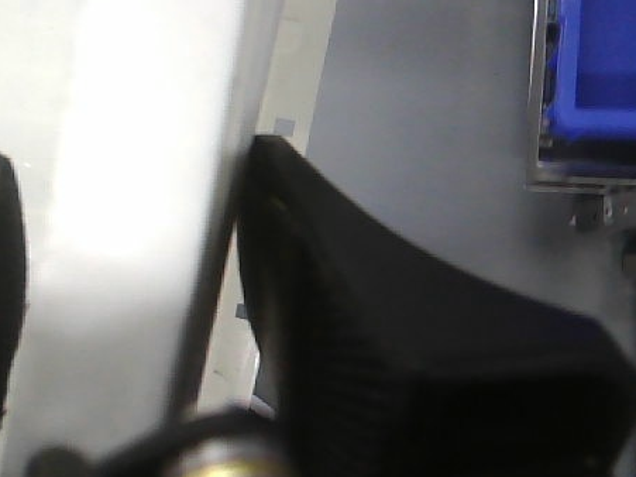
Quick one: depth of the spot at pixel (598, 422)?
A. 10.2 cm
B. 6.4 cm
B
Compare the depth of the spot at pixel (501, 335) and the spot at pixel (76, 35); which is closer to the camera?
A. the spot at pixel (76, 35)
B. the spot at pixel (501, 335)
B
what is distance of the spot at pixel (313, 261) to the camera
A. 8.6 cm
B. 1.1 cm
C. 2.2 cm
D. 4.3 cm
A
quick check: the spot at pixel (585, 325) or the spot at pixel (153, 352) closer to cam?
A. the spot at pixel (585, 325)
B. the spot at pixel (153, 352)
A
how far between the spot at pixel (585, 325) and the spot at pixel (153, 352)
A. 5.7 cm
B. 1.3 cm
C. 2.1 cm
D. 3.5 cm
A
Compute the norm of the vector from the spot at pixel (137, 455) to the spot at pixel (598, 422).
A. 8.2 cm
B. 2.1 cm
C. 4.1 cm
C
